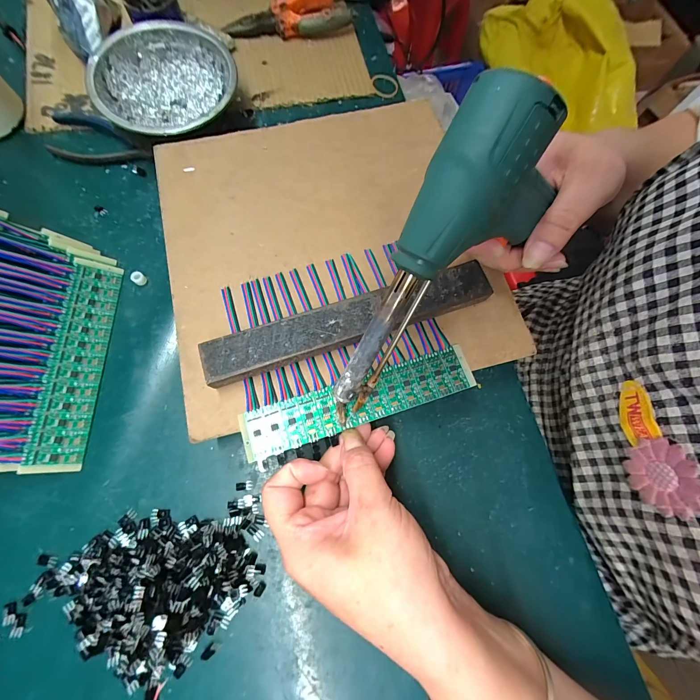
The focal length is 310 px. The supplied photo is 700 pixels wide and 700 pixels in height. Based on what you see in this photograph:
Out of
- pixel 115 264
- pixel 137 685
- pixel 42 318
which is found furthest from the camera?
pixel 115 264

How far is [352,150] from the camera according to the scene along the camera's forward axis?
28.2cm

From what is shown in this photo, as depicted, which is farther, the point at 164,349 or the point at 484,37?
the point at 484,37

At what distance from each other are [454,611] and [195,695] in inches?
7.05

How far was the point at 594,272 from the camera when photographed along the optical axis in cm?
24.2

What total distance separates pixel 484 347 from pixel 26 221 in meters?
0.405

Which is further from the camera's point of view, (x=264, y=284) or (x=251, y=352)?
(x=264, y=284)

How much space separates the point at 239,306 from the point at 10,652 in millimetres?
261

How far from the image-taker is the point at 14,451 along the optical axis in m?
0.209

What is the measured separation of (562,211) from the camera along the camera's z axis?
0.177 m

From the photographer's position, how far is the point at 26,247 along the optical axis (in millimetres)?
237

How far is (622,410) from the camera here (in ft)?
0.630

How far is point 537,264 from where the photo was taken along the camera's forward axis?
0.626 ft

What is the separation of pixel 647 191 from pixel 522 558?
0.272 meters

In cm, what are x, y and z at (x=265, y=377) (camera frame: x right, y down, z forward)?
(-5.9, 2.0, 21.9)

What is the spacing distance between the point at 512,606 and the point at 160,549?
24.6cm

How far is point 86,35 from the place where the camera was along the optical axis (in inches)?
12.17

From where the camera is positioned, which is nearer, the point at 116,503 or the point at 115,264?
the point at 116,503

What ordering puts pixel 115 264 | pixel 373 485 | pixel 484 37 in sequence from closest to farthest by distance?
pixel 373 485, pixel 115 264, pixel 484 37

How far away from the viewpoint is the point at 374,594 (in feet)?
0.481

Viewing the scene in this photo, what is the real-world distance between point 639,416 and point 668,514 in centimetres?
5.1

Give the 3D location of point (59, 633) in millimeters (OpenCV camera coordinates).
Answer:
(-186, 181, 200)

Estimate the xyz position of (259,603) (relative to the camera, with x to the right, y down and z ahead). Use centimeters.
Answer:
(-6.1, 17.0, 21.0)
